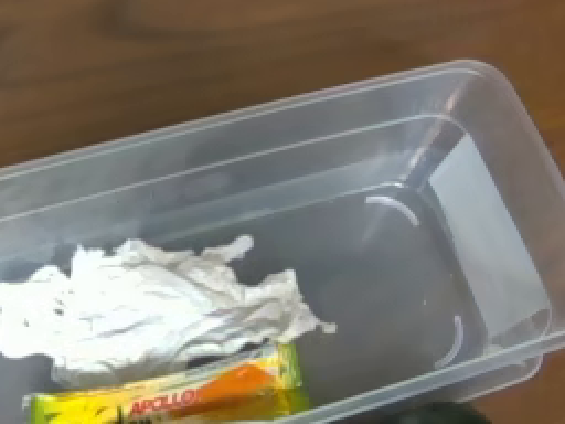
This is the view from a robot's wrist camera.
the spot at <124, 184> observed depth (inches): 12.8
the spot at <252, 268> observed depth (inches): 15.2
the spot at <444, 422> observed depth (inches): 14.8
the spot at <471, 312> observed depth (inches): 15.5
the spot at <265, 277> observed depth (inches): 15.2
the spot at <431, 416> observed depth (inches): 14.8
